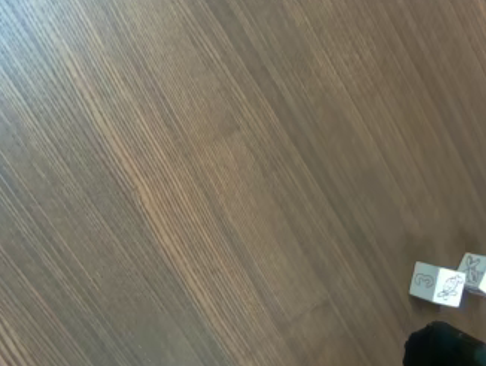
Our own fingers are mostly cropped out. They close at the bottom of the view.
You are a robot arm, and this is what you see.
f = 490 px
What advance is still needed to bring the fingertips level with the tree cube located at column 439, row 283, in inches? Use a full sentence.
Along the gripper's pointing direction, the tree cube located at column 439, row 283 lies ahead of the fingertips by 10.2 inches.
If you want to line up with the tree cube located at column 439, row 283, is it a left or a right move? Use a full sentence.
To line up with the tree cube located at column 439, row 283, the gripper must shift right.
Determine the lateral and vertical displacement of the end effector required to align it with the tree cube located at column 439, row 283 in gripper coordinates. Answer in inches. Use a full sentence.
Aligning the claw with the tree cube located at column 439, row 283 in the tool frame takes 8.4 inches right and 7.4 inches down.
